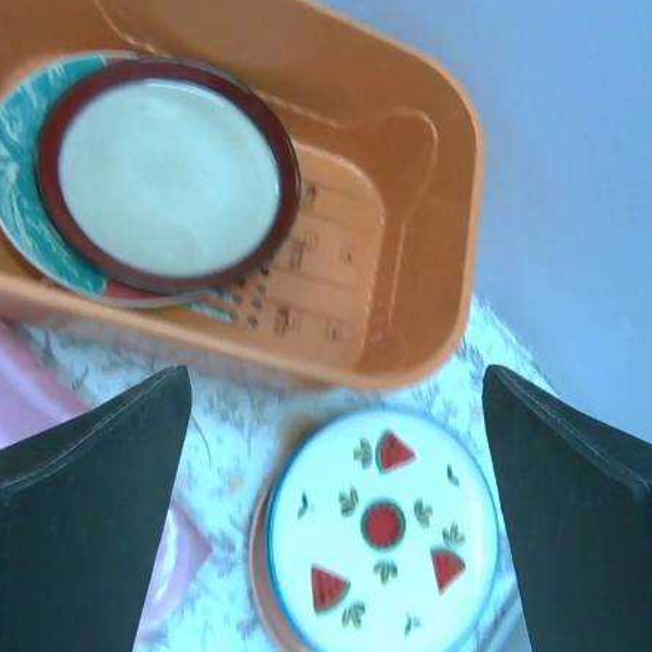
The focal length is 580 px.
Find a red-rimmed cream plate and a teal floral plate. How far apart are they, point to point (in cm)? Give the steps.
Red-rimmed cream plate: pixel (168, 165), depth ≈ 46.5 cm
Teal floral plate: pixel (8, 150), depth ≈ 42.3 cm
Difference across the image ≈ 10.6 cm
Depth difference = 46.5 - 42.3 = 4.2 cm
Straight-line distance = sqrt(difference across the image^2 + depth difference^2) = sqrt(10.6^2 + 4.2^2) = 11.4 cm
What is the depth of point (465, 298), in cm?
39.6
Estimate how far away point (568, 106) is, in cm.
43.3
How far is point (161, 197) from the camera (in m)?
0.456
